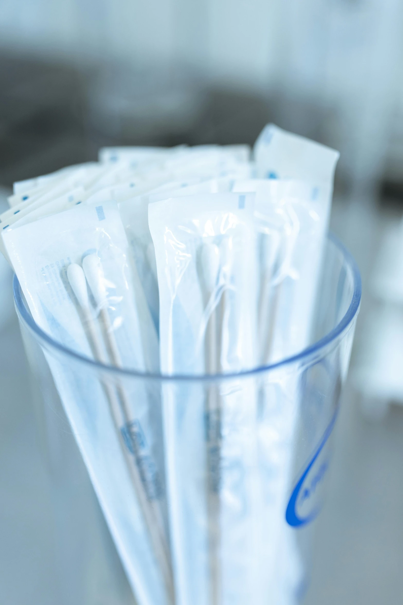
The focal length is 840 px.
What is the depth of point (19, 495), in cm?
31.8
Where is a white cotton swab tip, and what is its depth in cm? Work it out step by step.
Position in the image: (209, 266)
Opposite edges: (209, 244), (209, 294)
Apparent size = 294 − 244 = 50 px
Actual size ≈ 1.4 cm
Depth = focal length × actual size / apparent size = 840 × 1.4 / 50 = 23.5 cm
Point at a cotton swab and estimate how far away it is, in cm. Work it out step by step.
Position in the image: (115, 407)
Opposite edges: (84, 259), (173, 601)
Apparent size = √((173 − 84)² + (601 − 259)²) = 353 px
Actual size ≈ 9.7 cm
Depth = focal length × actual size / apparent size = 840 × 9.7 / 353 = 23.1 cm
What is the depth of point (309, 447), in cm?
24.2
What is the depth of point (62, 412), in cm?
23.0
